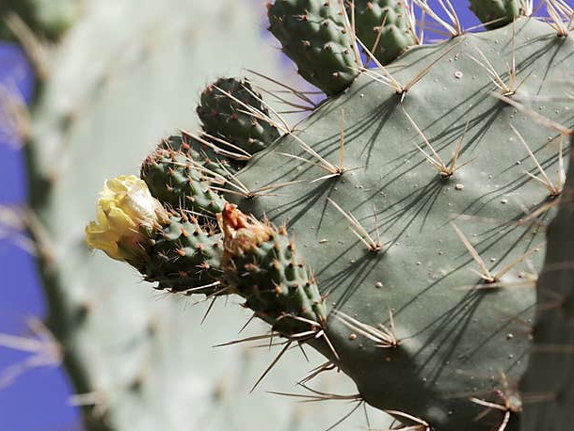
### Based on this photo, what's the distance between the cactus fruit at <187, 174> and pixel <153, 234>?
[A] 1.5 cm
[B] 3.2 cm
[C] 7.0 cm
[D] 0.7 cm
B

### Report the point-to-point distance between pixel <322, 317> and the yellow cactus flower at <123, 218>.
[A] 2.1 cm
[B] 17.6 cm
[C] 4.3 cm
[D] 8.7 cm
D

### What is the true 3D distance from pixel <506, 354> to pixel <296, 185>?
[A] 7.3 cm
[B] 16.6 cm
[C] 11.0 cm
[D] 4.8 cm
C

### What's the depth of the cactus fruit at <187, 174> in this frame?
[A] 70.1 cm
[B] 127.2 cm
A

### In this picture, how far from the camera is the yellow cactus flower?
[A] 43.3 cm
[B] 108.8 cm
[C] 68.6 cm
C

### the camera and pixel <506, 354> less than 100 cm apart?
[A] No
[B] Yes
B

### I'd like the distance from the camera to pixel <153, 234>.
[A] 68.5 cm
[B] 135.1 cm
A

